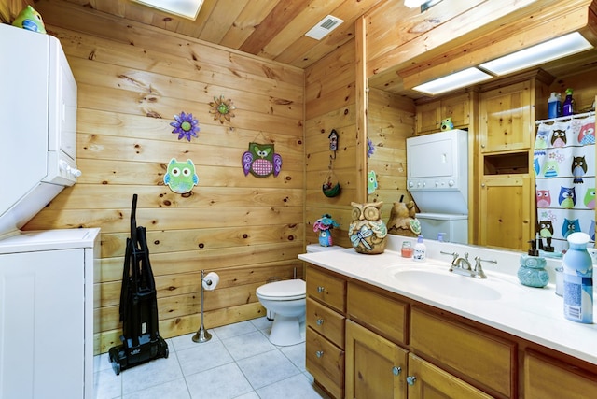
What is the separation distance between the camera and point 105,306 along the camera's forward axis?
6.95ft

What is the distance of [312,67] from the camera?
2.87 m

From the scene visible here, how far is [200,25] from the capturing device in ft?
7.31

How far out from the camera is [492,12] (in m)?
1.38

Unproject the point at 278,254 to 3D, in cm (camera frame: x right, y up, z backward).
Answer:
(-20, -54, -286)

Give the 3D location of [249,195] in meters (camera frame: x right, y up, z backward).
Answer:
(-0.46, 0.03, -2.69)

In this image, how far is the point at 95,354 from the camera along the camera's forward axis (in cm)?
202

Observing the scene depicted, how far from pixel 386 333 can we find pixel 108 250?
6.55 ft

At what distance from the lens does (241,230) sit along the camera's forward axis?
2662mm

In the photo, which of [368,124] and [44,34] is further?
[368,124]

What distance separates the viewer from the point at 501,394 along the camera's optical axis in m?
0.87

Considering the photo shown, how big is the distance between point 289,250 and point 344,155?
3.62 ft

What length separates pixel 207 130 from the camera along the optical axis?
2.49 meters

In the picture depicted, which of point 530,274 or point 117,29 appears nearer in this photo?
point 530,274

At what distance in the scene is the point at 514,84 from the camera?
1353 millimetres

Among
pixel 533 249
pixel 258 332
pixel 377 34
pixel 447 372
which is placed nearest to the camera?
pixel 447 372

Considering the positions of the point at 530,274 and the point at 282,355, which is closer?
the point at 530,274

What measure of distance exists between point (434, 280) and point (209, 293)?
1.85m

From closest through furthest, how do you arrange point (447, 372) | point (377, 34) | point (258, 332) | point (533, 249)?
point (447, 372) → point (533, 249) → point (377, 34) → point (258, 332)

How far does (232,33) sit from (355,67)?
1028 millimetres

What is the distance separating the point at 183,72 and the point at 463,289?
249 cm

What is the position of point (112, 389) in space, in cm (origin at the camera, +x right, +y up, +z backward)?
(-113, -115, -176)

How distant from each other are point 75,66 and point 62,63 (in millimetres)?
703
